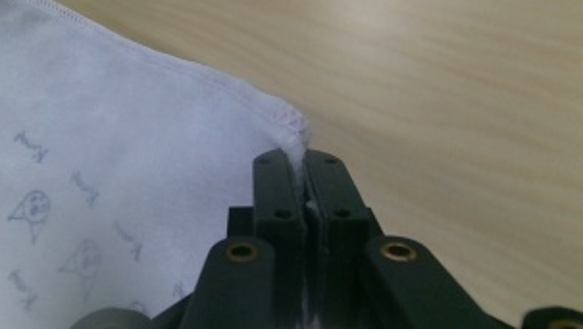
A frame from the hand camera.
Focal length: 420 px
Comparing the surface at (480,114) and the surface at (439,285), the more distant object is the surface at (480,114).
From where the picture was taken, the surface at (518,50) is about 26 cm away.
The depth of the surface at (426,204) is 21 cm.
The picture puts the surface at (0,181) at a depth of 21 cm.
